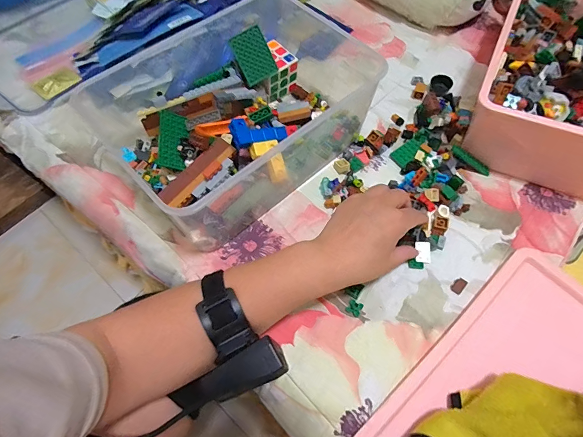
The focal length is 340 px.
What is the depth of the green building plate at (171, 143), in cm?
44.1
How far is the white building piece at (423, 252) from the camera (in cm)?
40.3
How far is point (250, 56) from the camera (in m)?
0.461
